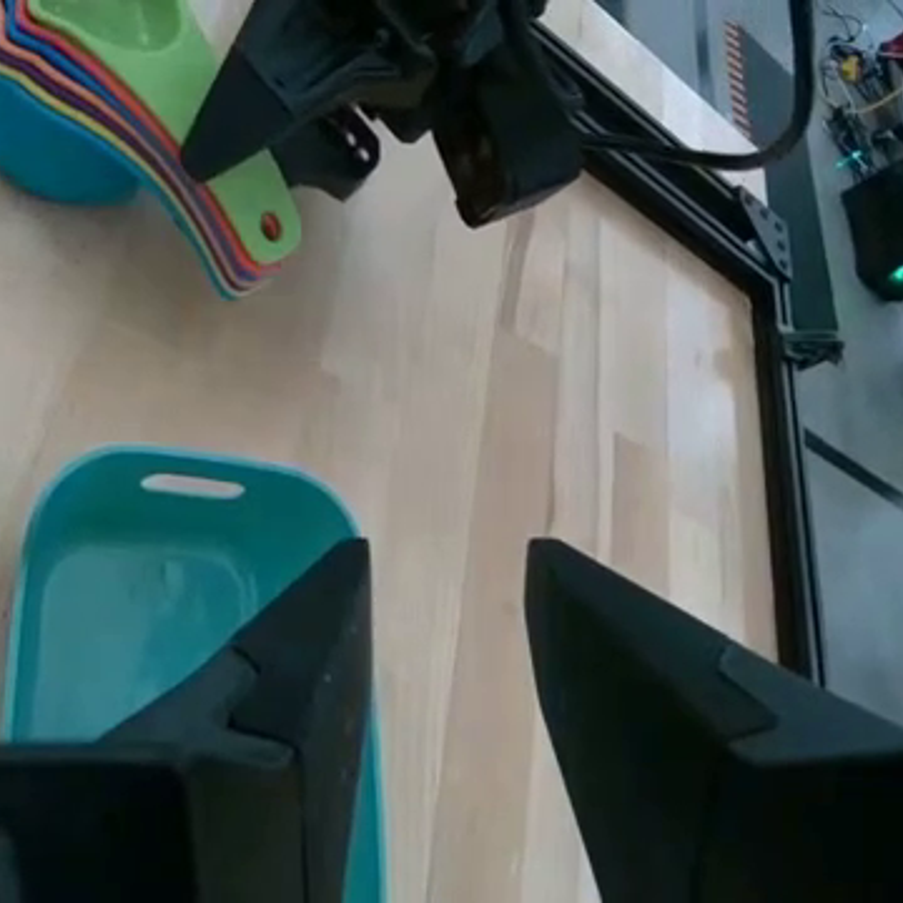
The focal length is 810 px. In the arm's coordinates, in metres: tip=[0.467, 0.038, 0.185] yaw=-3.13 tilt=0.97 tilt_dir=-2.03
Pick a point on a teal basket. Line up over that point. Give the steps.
Teal basket: at (171, 538)
Spot straight below the gripper: (78, 738)
Offset right in the picture ≈ 0.019 m
Offset up in the picture ≈ 0.069 m
Picture right, in the arm's axes = (cos(yaw), sin(yaw)) = (cos(-3.13), sin(-3.13)) = (-1.000, -0.012)
Picture up, in the arm's axes = (-sin(yaw), cos(yaw)) = (0.012, -1.000)
Move = offset right × picture right + offset up × picture up = 0.019 × (-1.000, -0.012) + 0.069 × (0.012, -1.000) = (-0.018, -0.069) m
Target = tip + move = (0.467, 0.038) + (-0.018, -0.069) = (0.449, -0.031) m
Distance to move = √((-0.018)² + (-0.069)²) = 0.071 m
Lined up before moving (within 0.02 m)? 0.071 ≥ 0.02, so no
